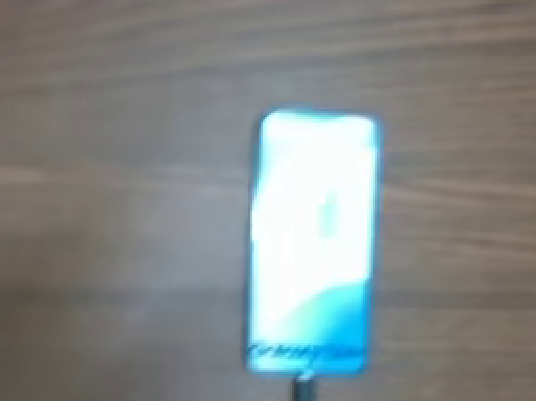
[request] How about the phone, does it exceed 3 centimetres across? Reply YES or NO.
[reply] YES.
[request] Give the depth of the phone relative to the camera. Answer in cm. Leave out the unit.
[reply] 41.4
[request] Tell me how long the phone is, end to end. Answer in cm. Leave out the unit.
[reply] 16.0
